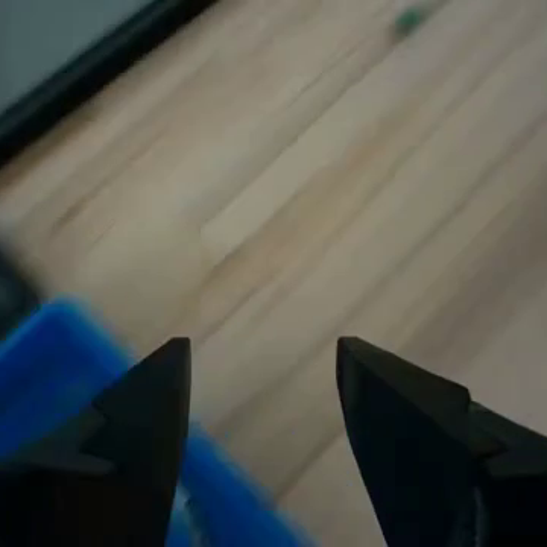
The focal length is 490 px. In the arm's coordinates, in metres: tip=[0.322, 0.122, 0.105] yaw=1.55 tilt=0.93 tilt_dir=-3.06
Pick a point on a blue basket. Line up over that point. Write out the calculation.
Blue basket: at (40, 377)
Where the gripper would land: (290, 468)
Offset right in the picture ≈ -0.097 m
Offset up in the picture ≈ 0.031 m
Picture right, in the arm's axes = (cos(yaw), sin(yaw)) = (cos(1.55), sin(1.55)) = (0.021, 1.000)
Picture up, in the arm's axes = (-sin(yaw), cos(yaw)) = (-1.000, 0.021)
Move = offset right × picture right + offset up × picture up = -0.097 × (0.021, 1.000) + 0.031 × (-1.000, 0.021) = (-0.033, -0.096) m
Target = tip + move = (0.322, 0.122) + (-0.033, -0.096) = (0.289, 0.026) m
Distance to move = √((-0.033)² + (-0.096)²) = 0.102 m
Lined up to begin with (within 0.02 m)? 0.102 ≥ 0.02, so no
